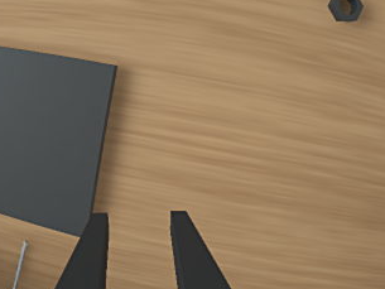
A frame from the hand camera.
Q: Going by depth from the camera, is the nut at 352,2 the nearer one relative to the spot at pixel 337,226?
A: Yes
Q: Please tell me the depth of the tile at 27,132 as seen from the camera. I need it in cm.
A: 19.3 cm
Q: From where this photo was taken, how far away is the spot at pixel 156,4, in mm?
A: 185 mm
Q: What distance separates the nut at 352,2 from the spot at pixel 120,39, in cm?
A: 12.8 cm
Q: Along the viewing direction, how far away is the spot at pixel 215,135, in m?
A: 0.199 m
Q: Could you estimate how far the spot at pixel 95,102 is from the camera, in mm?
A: 188 mm
